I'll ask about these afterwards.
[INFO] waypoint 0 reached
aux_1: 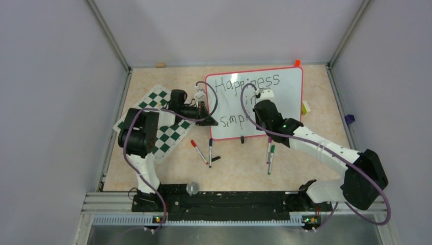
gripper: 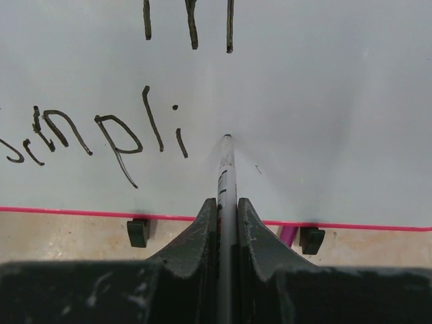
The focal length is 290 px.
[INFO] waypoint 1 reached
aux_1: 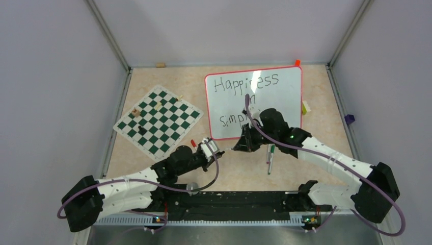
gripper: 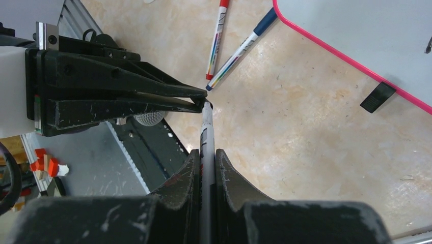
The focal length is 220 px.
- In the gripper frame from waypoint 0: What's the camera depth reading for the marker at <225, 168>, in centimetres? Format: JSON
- {"result_cm": 16.3}
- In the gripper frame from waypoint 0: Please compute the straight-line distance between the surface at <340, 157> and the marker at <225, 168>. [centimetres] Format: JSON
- {"result_cm": 8.8}
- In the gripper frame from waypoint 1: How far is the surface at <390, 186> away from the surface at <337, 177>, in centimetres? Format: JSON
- {"result_cm": 4.5}
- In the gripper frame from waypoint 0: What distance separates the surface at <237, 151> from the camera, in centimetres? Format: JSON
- {"result_cm": 19.6}
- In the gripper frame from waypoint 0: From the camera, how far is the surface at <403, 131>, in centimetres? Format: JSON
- {"result_cm": 17.8}
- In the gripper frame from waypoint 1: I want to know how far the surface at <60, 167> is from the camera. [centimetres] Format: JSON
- {"result_cm": 59.7}
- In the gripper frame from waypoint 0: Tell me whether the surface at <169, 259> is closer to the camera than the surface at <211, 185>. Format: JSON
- {"result": true}
